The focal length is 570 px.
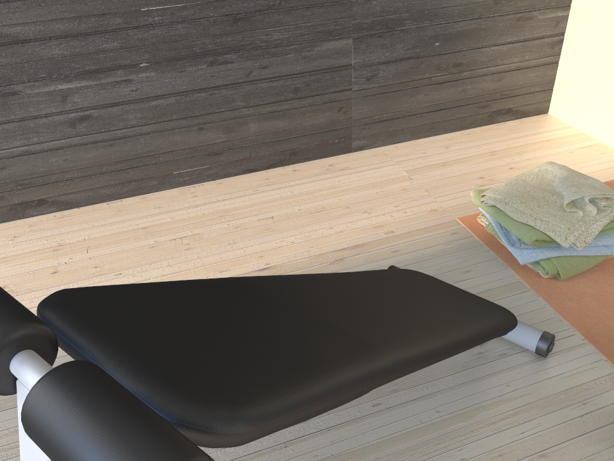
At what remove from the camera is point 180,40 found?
1994 millimetres

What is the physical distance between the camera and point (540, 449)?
1.26m

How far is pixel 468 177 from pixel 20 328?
1967 mm

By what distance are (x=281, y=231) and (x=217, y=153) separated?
19.1 inches

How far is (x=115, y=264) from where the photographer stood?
6.19 feet

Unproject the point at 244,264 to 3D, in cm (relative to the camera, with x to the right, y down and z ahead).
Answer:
(-20, 11, 186)

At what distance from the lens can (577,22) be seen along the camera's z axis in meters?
2.45

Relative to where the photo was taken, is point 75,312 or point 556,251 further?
point 556,251

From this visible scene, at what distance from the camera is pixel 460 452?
1.26 metres

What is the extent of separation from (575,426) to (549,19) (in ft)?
6.07

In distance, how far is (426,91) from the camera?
245 centimetres

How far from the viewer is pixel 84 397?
0.49 metres

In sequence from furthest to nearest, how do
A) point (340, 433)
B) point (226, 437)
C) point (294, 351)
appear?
1. point (340, 433)
2. point (294, 351)
3. point (226, 437)

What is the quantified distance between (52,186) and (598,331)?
1.88 metres

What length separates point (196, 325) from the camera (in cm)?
74

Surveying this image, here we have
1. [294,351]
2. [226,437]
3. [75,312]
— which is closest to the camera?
[226,437]

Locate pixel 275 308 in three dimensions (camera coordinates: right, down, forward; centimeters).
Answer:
(-5, 12, 90)

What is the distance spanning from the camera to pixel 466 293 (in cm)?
149

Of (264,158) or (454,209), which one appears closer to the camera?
(454,209)

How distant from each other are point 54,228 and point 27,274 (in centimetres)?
27

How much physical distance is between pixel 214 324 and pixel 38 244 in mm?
1485

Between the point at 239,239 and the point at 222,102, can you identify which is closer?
the point at 239,239

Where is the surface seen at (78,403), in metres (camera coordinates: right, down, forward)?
(-0.19, 0.15, 0.48)
